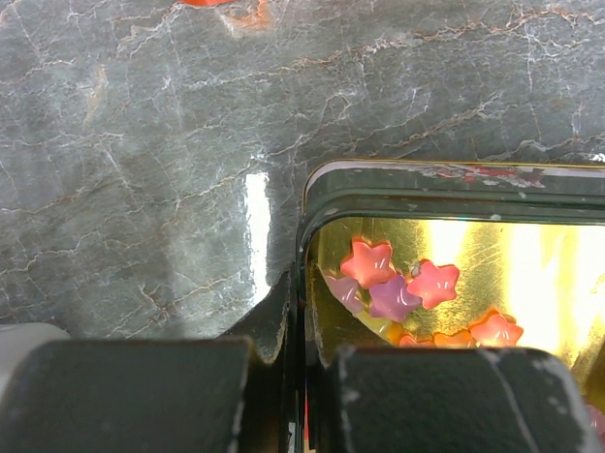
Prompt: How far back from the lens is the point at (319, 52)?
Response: 16.1 cm

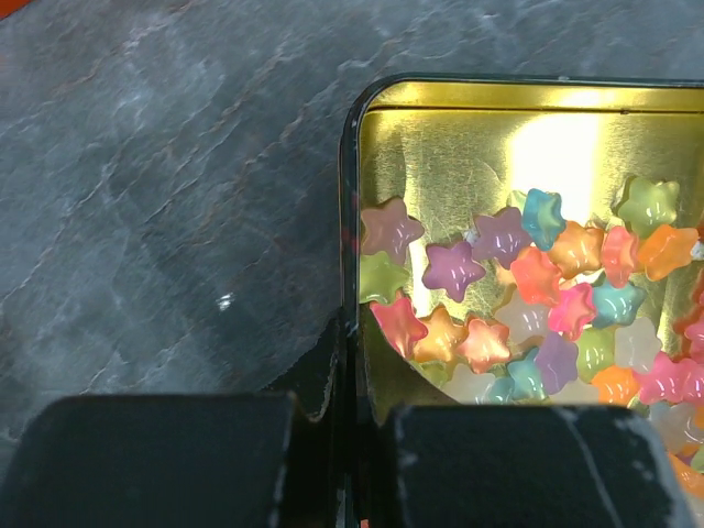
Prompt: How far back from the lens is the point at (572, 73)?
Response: 18.9 cm

